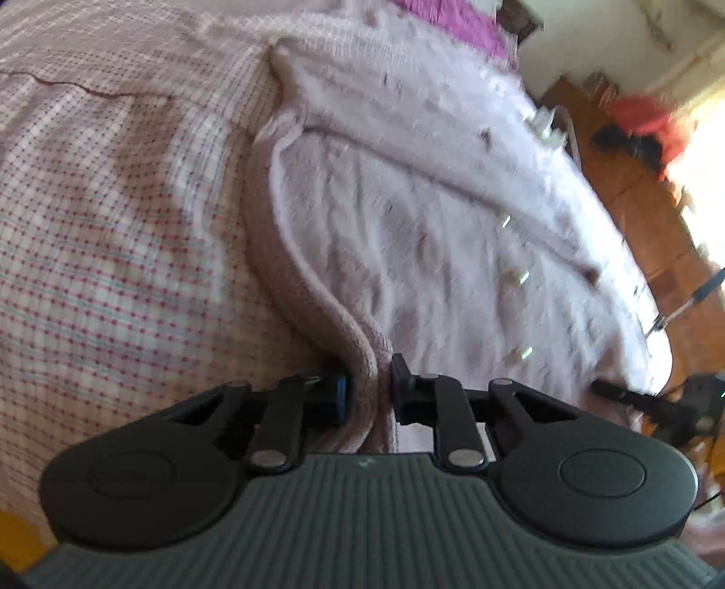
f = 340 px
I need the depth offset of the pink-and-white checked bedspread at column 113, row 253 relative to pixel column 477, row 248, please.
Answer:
roughly -14.8 cm
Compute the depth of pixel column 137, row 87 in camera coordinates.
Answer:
roughly 16.0 cm
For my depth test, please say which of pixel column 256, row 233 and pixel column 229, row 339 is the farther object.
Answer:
pixel column 256, row 233
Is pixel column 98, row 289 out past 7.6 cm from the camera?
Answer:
yes
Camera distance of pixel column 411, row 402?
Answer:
roughly 9.9 cm
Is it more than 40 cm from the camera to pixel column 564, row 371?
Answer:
no
